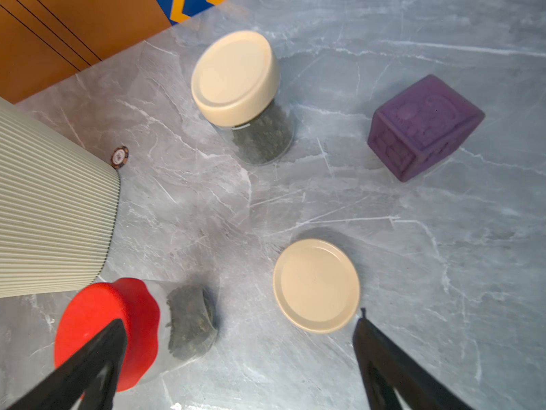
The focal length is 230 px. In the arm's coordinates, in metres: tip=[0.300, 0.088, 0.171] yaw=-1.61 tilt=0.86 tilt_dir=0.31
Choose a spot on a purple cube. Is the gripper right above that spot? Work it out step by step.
Purple cube: at (422, 124)
Where the gripper would land: (296, 305)
Offset right in the image ≈ 0.120 m
Offset up in the image ≈ 0.137 m
Image right, in the arm's axes = (cos(yaw), sin(yaw)) = (cos(-1.61), sin(-1.61)) = (-0.039, -0.999)
Image up, in the arm's axes = (-sin(yaw), cos(yaw)) = (0.999, -0.039)
Move = offset right * image right + offset up * image up = 0.120 * (-0.039, -0.999) + 0.137 * (0.999, -0.039) = (0.132, -0.125) m
Target = tip + move = (0.300, 0.088) + (0.132, -0.125) = (0.432, -0.037) m
Distance to move = sqrt(0.132^2 + (-0.125)^2) = 0.182 m
Lined up (within 0.02 m)? 0.182 >= 0.02, so no
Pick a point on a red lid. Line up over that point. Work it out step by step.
Red lid: at (122, 299)
Where the gripper would land: (296, 305)
Offset right in the image ≈ -0.098 m
Offset up in the image ≈ 0.007 m
Image right, in the arm's axes = (cos(yaw), sin(yaw)) = (cos(-1.61), sin(-1.61)) = (-0.039, -0.999)
Image up, in the arm's axes = (-sin(yaw), cos(yaw)) = (0.999, -0.039)
Move = offset right * image right + offset up * image up = -0.098 * (-0.039, -0.999) + 0.007 * (0.999, -0.039) = (0.011, 0.098) m
Target = tip + move = (0.300, 0.088) + (0.011, 0.098) = (0.311, 0.186) m
Distance to move = sqrt(0.011^2 + 0.098^2) = 0.099 m
Lined up to begin with (within 0.02 m)? 0.099 >= 0.02, so no
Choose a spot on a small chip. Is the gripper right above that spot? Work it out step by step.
Small chip: at (120, 155)
Where the gripper would land: (296, 305)
Offset right in the image ≈ -0.294 m
Offset up in the image ≈ 0.217 m
Image right, in the arm's axes = (cos(yaw), sin(yaw)) = (cos(-1.61), sin(-1.61)) = (-0.039, -0.999)
Image up, in the arm's axes = (-sin(yaw), cos(yaw)) = (0.999, -0.039)
Move = offset right * image right + offset up * image up = -0.294 * (-0.039, -0.999) + 0.217 * (0.999, -0.039) = (0.228, 0.285) m
Target = tip + move = (0.300, 0.088) + (0.228, 0.285) = (0.528, 0.373) m
Distance to move = sqrt(0.228^2 + 0.285^2) = 0.365 m
Lined up (within 0.02 m)? 0.365 >= 0.02, so no
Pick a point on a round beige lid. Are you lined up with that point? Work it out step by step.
Round beige lid: at (236, 76)
Where the gripper would land: (296, 305)
Offset right in the image ≈ -0.025 m
Offset up in the image ≈ 0.180 m
Image right, in the arm's axes = (cos(yaw), sin(yaw)) = (cos(-1.61), sin(-1.61)) = (-0.039, -0.999)
Image up, in the arm's axes = (-sin(yaw), cos(yaw)) = (0.999, -0.039)
Move = offset right * image right + offset up * image up = -0.025 * (-0.039, -0.999) + 0.180 * (0.999, -0.039) = (0.181, 0.018) m
Target = tip + move = (0.300, 0.088) + (0.181, 0.018) = (0.481, 0.106) m
Distance to move = sqrt(0.181^2 + 0.018^2) = 0.182 m
Lined up (within 0.02 m)? 0.182 >= 0.02, so no
